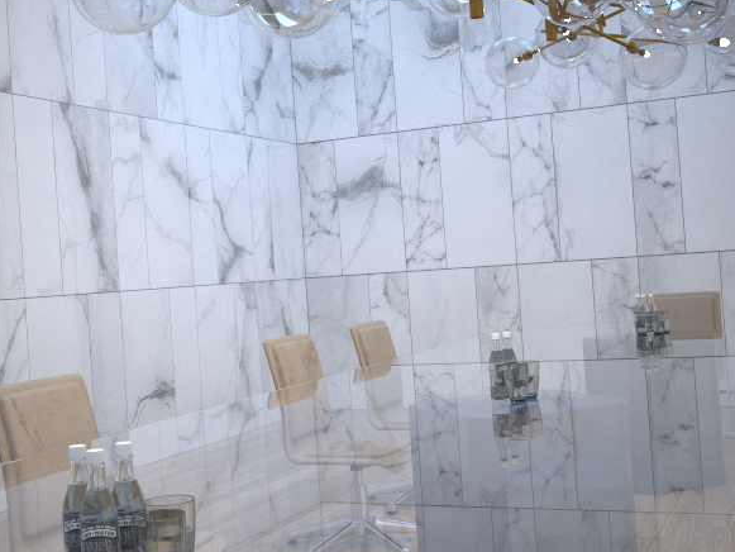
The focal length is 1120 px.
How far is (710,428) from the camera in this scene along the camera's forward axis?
2.81 meters

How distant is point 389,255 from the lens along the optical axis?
33.2 ft

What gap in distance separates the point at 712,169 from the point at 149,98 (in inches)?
175

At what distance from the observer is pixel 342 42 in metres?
10.2

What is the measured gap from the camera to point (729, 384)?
3701 millimetres

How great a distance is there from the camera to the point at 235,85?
938cm

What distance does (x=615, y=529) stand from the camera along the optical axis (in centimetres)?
183

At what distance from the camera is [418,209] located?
32.8 ft

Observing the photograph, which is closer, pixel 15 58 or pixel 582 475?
pixel 582 475

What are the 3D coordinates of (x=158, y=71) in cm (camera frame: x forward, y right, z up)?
(827, -156, 152)

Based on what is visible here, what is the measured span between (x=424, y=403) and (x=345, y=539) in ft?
6.00

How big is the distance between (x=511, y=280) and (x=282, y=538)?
793 centimetres

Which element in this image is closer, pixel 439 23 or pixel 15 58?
pixel 15 58

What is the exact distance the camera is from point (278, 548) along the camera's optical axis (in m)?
1.82

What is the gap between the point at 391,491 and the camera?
224cm

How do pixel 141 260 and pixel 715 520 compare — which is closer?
pixel 715 520

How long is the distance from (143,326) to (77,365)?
2.65 feet

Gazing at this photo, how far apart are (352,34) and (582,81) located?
7.03 ft

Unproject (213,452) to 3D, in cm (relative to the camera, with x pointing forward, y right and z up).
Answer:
(288, -40, -46)

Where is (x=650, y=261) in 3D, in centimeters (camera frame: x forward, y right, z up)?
(925, 229, 12)

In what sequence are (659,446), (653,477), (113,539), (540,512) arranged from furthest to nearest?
1. (659,446)
2. (653,477)
3. (540,512)
4. (113,539)

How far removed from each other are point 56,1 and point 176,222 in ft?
6.32

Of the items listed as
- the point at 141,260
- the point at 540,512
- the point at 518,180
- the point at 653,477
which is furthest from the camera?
the point at 518,180
